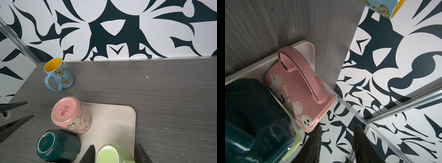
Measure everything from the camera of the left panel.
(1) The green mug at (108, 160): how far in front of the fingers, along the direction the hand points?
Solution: 6.8 cm
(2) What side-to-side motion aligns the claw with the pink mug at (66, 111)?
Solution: left: 14.1 cm
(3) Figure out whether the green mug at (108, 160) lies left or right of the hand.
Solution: left
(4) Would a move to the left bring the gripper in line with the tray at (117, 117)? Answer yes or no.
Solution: no
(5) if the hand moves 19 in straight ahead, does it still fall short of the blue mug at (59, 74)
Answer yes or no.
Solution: no
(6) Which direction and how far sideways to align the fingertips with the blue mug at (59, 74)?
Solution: left: 23.7 cm
